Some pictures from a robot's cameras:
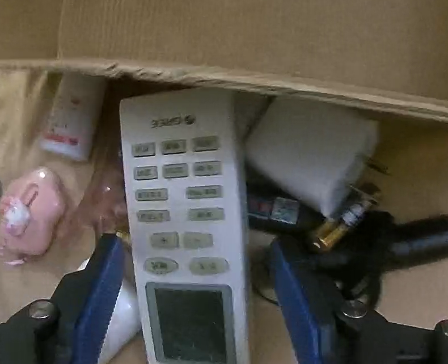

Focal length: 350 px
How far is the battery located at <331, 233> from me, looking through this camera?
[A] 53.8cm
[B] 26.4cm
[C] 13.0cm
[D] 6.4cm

C

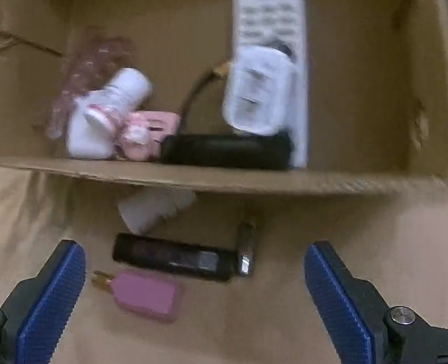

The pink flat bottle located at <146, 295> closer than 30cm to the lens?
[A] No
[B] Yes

B

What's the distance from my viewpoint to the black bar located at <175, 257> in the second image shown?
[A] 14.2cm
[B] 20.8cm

B

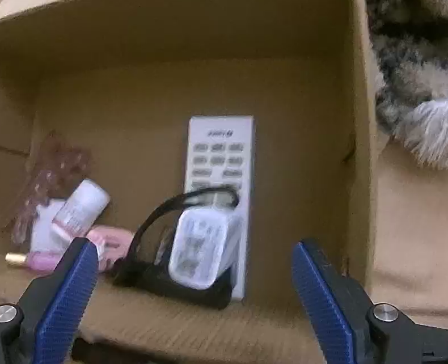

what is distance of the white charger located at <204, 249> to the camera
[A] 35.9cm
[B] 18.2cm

B

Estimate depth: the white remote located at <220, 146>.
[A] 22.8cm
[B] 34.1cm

A

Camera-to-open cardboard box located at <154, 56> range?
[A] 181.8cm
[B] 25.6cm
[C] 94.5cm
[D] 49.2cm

B

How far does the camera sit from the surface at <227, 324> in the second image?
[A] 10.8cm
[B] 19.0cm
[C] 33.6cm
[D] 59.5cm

B

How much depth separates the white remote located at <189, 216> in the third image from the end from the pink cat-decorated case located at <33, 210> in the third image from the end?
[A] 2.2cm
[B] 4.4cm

B

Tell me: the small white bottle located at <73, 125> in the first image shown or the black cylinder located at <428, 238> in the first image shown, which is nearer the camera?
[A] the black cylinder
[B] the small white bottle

A

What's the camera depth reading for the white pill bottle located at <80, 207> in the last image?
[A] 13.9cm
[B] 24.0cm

B

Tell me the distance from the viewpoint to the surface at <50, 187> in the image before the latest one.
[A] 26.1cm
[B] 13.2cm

A

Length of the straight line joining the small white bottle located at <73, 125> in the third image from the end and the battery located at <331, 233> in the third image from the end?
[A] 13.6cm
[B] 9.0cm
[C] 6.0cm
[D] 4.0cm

A

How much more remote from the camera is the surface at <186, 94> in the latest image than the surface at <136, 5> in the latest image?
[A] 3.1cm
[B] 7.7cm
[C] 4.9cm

B

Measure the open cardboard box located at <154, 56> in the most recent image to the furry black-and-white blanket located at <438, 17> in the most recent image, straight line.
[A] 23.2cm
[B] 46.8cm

A

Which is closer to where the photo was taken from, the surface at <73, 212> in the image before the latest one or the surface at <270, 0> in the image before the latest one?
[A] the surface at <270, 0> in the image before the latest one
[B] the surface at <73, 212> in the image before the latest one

A

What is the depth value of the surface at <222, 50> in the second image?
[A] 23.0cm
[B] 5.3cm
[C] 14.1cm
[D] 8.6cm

A

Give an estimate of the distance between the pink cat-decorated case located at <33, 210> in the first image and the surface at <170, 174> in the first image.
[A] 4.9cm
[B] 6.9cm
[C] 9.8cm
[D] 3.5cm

C

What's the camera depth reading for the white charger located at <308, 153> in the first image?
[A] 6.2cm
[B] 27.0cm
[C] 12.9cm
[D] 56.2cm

C

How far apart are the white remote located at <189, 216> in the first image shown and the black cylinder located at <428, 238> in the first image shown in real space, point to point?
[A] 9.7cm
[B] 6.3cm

A

